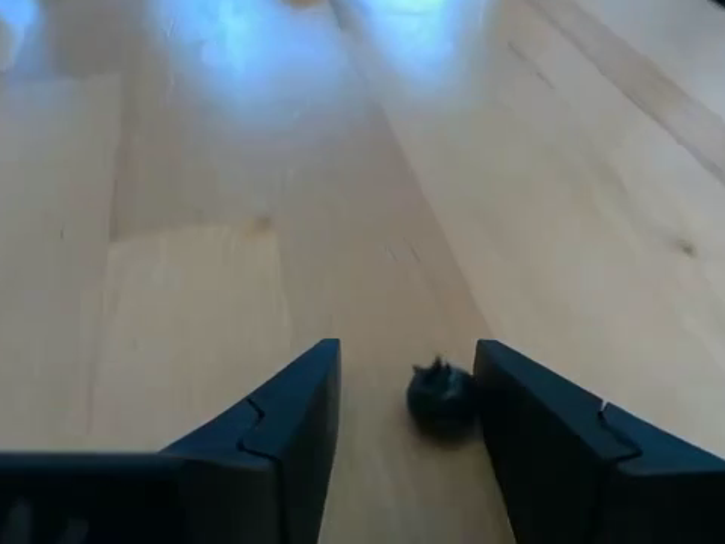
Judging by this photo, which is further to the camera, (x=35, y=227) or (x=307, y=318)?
(x=35, y=227)

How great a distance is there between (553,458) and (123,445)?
90mm

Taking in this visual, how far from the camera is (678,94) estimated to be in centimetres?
18.8

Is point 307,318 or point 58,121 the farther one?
point 58,121

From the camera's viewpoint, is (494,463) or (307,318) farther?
(307,318)

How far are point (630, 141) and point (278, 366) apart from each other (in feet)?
0.467

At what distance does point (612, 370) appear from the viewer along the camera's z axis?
0.377 ft

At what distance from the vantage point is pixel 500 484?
0.094 meters

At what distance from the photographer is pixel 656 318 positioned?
12.4 centimetres

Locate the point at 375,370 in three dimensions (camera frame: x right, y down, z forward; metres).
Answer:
(0.003, 0.024, 0.116)

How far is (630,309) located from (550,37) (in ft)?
0.485

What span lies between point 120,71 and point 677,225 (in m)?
0.217

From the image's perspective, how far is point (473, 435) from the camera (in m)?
0.106

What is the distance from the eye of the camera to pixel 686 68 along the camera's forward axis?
0.199m

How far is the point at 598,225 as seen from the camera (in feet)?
0.475

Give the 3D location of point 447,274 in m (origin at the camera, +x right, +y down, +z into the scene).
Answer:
(0.023, 0.001, 0.134)

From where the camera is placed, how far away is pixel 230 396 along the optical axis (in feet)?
0.376

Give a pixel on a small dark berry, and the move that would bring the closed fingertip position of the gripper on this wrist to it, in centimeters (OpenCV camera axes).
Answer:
(441, 396), offset (0.6, 0.6, -0.5)
